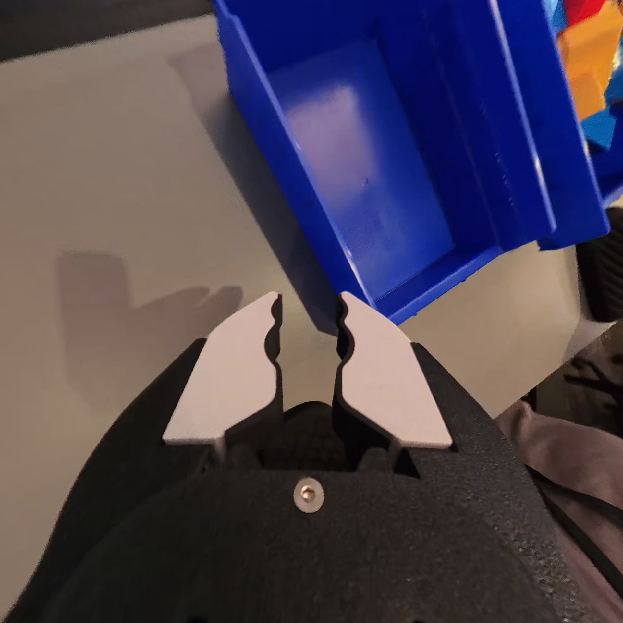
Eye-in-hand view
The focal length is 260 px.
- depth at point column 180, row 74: 238 mm
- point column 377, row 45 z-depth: 291 mm
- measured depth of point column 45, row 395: 229 mm
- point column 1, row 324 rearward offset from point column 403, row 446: 153 mm
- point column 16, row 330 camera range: 219 mm
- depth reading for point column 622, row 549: 273 mm
